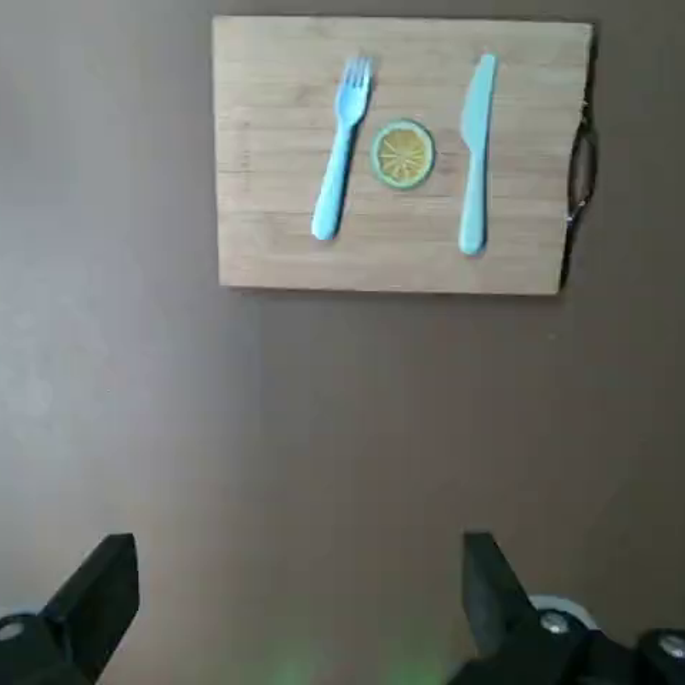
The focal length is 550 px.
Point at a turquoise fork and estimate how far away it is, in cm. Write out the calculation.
Pixel: (338, 149)
Edge pixels: (324, 239), (361, 57)
Apparent span = √((361 - 324)² + (239 - 57)²) = 186 px
True span ≈ 16.2 cm
Distance = focal length × true span / apparent span = 550 × 16.2 / 186 = 47.9 cm
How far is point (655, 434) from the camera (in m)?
0.58
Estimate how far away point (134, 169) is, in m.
0.53
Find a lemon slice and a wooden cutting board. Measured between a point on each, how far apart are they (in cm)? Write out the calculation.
Lemon slice: at (406, 154), depth ≈ 50.4 cm
Wooden cutting board: at (276, 214), depth ≈ 52.3 cm
Difference in the image plane ≈ 13.1 cm
Depth difference = 52.3 - 50.4 = 1.9 cm
Distance = √(difference in the image plane² + depth difference²) = √(13.1² + 1.9²) = 13.2 cm
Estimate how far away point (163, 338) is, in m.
0.58
